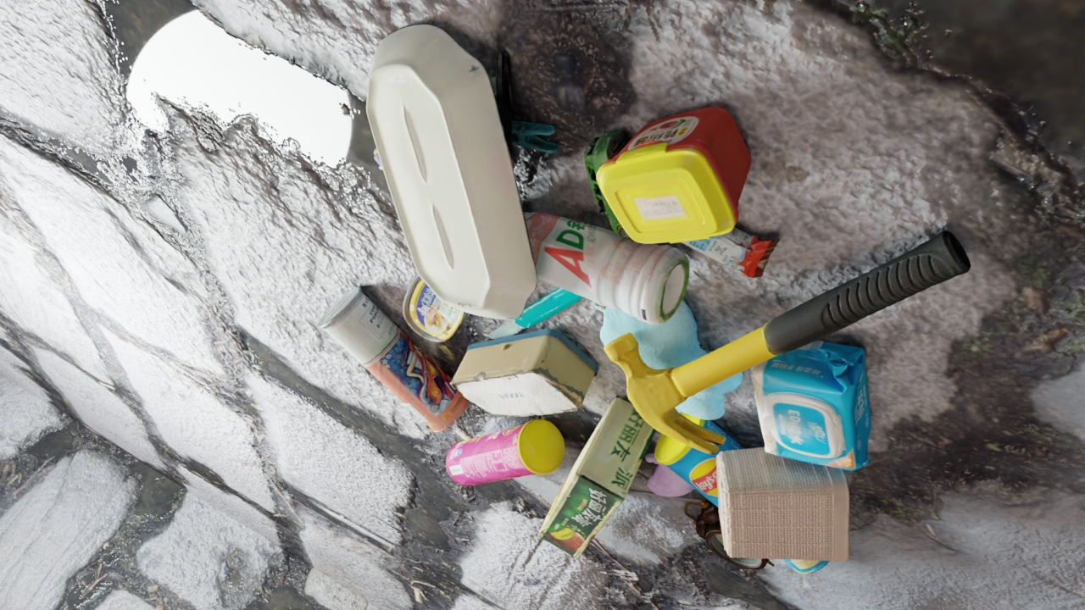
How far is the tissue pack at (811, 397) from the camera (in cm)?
69.0
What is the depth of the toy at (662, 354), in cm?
74.7
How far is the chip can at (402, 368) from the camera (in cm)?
102.3
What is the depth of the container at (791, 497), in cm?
75.1
